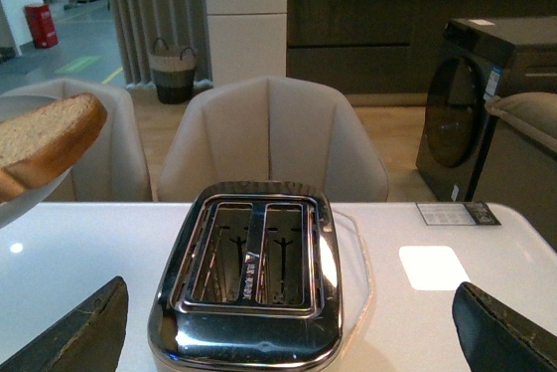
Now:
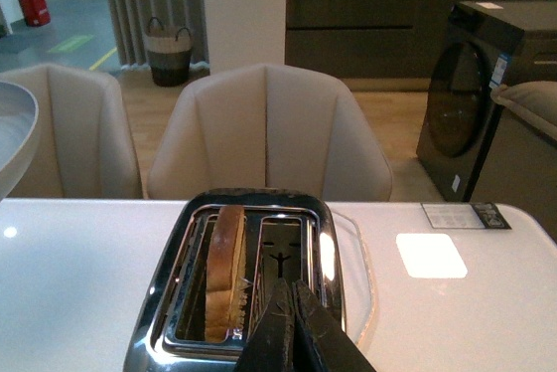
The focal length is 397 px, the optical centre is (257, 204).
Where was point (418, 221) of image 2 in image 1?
[413, 219]
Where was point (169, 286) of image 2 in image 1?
[185, 261]
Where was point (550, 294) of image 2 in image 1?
[537, 283]
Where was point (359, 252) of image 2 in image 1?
[358, 246]
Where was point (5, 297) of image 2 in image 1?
[27, 289]
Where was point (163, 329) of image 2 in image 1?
[181, 294]
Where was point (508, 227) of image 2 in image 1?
[498, 223]
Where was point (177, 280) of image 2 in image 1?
[192, 256]
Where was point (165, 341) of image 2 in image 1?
[184, 302]
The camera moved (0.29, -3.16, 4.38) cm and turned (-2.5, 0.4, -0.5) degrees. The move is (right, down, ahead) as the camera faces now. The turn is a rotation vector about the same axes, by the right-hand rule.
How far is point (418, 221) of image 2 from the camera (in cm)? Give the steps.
Same point in image 1: (413, 219)
Lens distortion: small
With the camera's turn undone = (413, 219) rotated by (2.5, -0.4, 0.5) degrees = (410, 203)
Shift in y = 203 − 221 = -18 px
Pixels from centre = 203 − 204 = -1 px
Depth = (focal length × move down − pixels from centre × move ahead) ÷ shift = (397 × (-3.16) − (-1) × 4.38) ÷ (-18) = (-1254.52 − (-4.38)) ÷ (-18) = -1250.14 ÷ (-18) = 69.5 cm
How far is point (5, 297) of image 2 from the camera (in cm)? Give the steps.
Same point in image 1: (27, 289)
Lens distortion: small
With the camera's turn undone = (27, 289) rotated by (2.5, -0.4, 0.5) degrees = (25, 269)
Shift in y = 269 − 297 = -28 px
Pixels from centre = 269 − 204 = 65 px
Depth = (focal length × move down − pixels from centre × move ahead) ÷ shift = (397 × (-3.16) − 65 × 4.38) ÷ (-28) = (-1254.52 − 284.7) ÷ (-28) = -1539.22 ÷ (-28) = 55.0 cm
